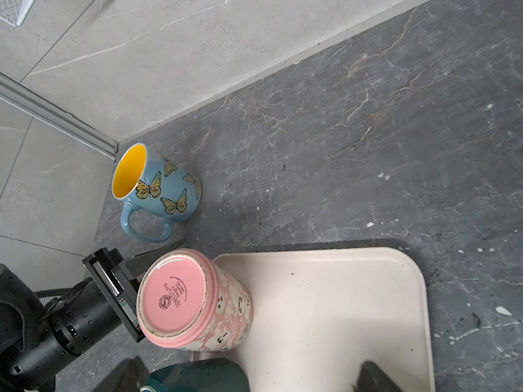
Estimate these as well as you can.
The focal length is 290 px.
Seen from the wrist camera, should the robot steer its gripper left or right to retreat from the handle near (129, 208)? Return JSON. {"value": "right"}
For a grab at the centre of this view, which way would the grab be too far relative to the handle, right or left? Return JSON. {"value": "right"}
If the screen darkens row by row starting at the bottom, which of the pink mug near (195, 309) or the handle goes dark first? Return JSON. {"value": "the pink mug"}
